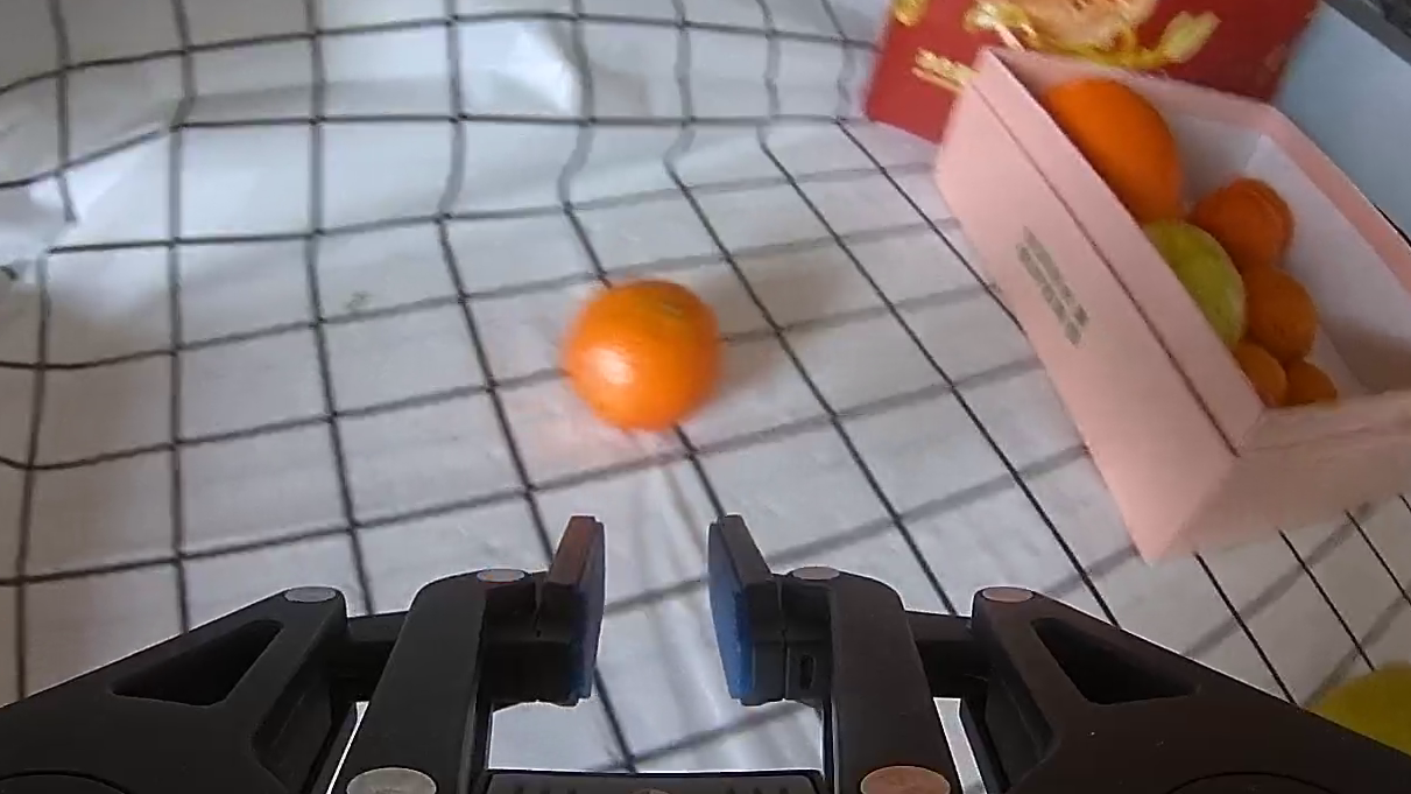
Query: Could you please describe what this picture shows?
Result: A black gripper is positioned over a white cloth with a dark grid pattern, where an orange citrus fruit sits near a pink box of fruit and a red object with gold decoration.
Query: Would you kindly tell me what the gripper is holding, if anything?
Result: The gripper is not holding anything; its jaws are open and empty.
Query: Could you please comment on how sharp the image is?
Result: The image is somewhat soft, with slight blur on the fruit and the background.
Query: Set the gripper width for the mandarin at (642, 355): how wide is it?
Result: 4.5 centimeters
